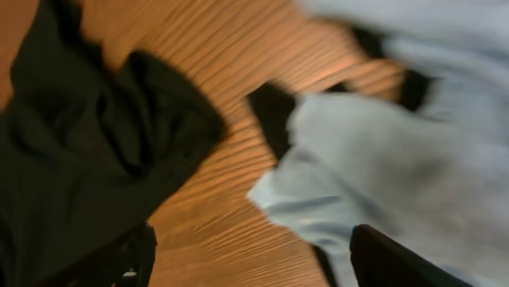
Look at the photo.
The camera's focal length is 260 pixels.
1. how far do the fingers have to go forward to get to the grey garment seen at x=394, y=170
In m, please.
0.063 meters.
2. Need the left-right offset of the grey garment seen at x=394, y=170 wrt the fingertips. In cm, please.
8.6 centimeters to the right.
